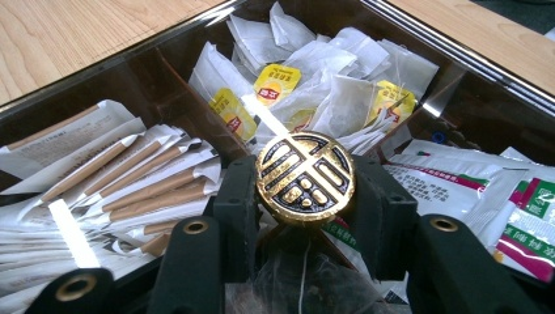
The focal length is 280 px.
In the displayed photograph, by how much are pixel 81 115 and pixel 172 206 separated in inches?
2.87

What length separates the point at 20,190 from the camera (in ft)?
0.45

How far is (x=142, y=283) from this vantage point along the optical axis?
6.2 cm

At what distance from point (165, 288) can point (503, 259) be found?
131mm

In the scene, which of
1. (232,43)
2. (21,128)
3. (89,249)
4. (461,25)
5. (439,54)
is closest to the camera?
(89,249)

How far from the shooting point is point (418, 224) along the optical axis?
7.0 centimetres

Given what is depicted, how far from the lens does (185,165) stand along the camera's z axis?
0.471 feet

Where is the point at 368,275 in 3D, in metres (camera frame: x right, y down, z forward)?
(0.033, 0.043, 0.103)

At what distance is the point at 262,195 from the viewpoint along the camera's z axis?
90 millimetres

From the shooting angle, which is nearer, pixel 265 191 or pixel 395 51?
pixel 265 191

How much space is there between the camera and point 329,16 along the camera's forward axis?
19.9 centimetres

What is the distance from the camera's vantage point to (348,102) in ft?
0.49

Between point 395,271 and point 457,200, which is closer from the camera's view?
point 395,271

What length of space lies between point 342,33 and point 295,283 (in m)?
0.16

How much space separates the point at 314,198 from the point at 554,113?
0.13 m

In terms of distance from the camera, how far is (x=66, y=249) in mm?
112

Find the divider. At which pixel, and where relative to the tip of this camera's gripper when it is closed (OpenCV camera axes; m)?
(189,111), offset (-0.061, -0.036, 0.056)

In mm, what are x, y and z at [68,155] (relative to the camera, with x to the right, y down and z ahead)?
(-104, -1, 141)
